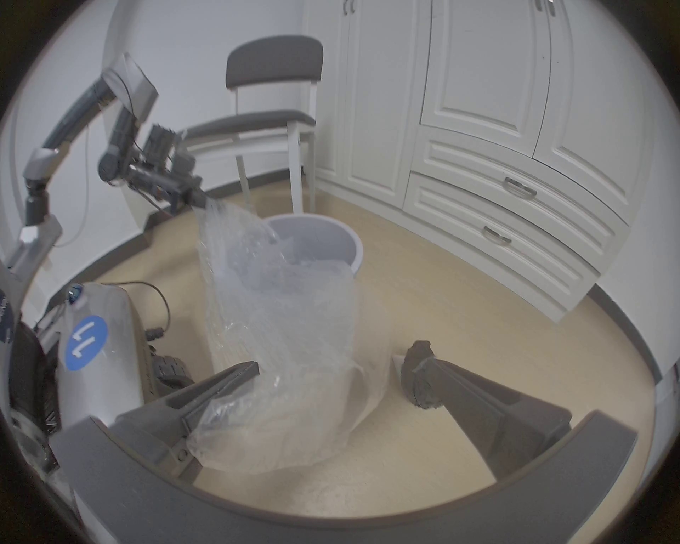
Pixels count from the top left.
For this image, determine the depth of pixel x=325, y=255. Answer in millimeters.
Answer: 390
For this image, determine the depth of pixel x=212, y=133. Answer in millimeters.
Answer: 318
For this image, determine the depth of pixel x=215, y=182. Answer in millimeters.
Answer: 1001
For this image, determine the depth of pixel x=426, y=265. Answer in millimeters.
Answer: 637
